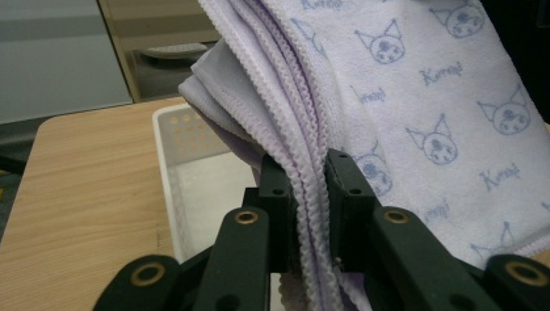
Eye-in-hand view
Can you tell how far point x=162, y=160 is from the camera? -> approx. 27.0 centimeters
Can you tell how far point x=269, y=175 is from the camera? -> approx. 8.6 centimeters
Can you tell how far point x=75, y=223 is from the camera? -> approx. 31.0 centimeters
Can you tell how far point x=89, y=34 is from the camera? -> approx. 113.9 centimeters
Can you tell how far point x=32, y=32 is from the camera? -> approx. 104.5 centimeters
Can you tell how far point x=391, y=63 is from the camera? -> approx. 15.4 centimeters
